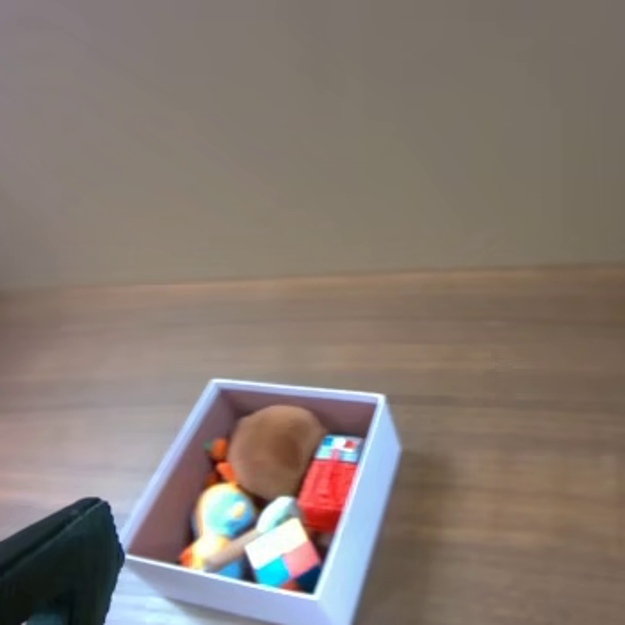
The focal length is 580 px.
How wide is the brown plush toy from the gripper's point of view (metres)?
Answer: 0.075
